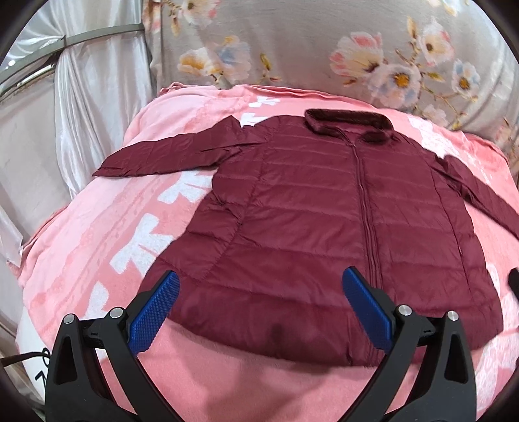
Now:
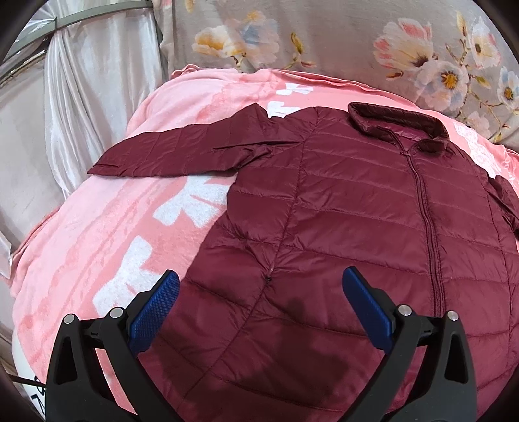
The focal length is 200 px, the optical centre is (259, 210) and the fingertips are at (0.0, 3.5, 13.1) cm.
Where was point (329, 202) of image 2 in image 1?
[282, 179]
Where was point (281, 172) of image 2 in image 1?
[249, 163]
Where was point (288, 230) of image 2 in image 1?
[253, 196]
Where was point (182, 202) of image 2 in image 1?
[179, 188]
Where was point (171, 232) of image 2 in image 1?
[172, 207]
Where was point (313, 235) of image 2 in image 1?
[269, 196]
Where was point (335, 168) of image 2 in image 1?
[289, 158]
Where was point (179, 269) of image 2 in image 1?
[180, 230]
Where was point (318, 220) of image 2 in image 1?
[273, 189]
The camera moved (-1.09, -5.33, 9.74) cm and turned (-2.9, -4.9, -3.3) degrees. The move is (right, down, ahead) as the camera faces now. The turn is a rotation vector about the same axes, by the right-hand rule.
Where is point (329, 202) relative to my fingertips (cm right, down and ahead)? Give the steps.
Same point in image 1: (282, 179)
Lens distortion: small
Without the rotation = (282, 179) rotated by (2.9, 4.9, 3.3) degrees = (302, 170)
Parallax in y = 170 − 202 = -32 px
Pixels from centre = 170 − 210 = -40 px
Depth = (focal length × move down − pixels from centre × move ahead) ÷ parallax = (200 × (-5.33) − (-40) × 9.74) ÷ (-32) = (-1066 − (-389.6)) ÷ (-32) = -676.4 ÷ (-32) = 21.1 cm
Right of the camera ≈ 7.8 cm
Down from the camera ≈ -0.8 cm
From the fingertips = (right, down, depth) − fingertips = (7.8, -0.8, 21.1) − (0.0, 3.5, 13.1) = (7.8, -4.3, 8.0) cm
Between the fingers? no
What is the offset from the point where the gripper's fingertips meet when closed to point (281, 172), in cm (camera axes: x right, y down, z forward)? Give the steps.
Same point in image 1: (249, 163)
Lens distortion: small
Without the rotation = (249, 163) rotated by (2.9, 4.9, 3.3) degrees = (269, 152)
Parallax in y = 152 − 172 = -20 px
Pixels from centre = 152 − 210 = -58 px
Depth = (focal length × move down − pixels from centre × move ahead) ÷ parallax = (200 × (-5.33) − (-58) × 9.74) ÷ (-20) = (-1066 − (-564.92)) ÷ (-20) = -501.08 ÷ (-20) = 25.1 cm
Right of the camera = (x − centre x) × depth ÷ focal length = (281 − 259) × 25.1 ÷ 200 = 2.8 cm
Down from the camera = (y − centre y) × depth ÷ focal length = (172 − 210) × 25.1 ÷ 200 = -4.8 cm
From the fingertips = (right, down, depth) − fingertips = (2.8, -4.8, 25.1) − (0.0, 3.5, 13.1) = (2.8, -8.3, 12.0) cm
Between the fingers? no
